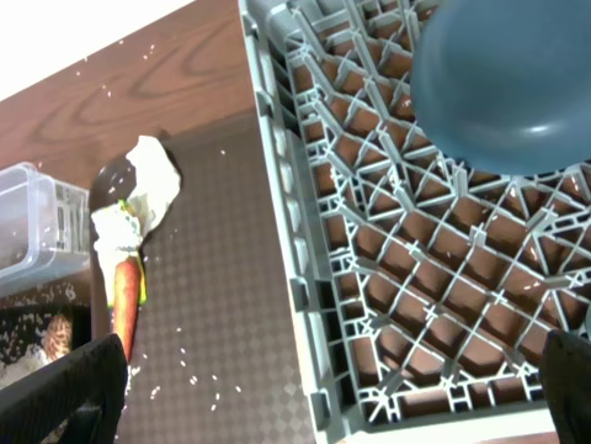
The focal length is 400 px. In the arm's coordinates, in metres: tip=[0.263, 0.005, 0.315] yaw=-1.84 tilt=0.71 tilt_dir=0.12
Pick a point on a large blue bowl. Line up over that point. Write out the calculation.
Large blue bowl: at (533, 82)
Spot straight below the gripper: (439, 322)
Offset right in the image ≈ 0.088 m
Offset up in the image ≈ 0.181 m
Image right, in the arm's axes = (cos(yaw), sin(yaw)) = (cos(-1.84), sin(-1.84)) = (-0.266, -0.964)
Image up, in the arm's axes = (-sin(yaw), cos(yaw)) = (0.964, -0.266)
Move = offset right × image right + offset up × image up = 0.088 × (-0.266, -0.964) + 0.181 × (0.964, -0.266) = (0.151, -0.133) m
Goal = tip + move = (0.263, 0.005) + (0.151, -0.133) = (0.414, -0.128) m
Distance to move = √(0.151² + (-0.133)²) = 0.201 m
Lined up before the move (within 0.02 m)? 0.201 ≥ 0.02, so no
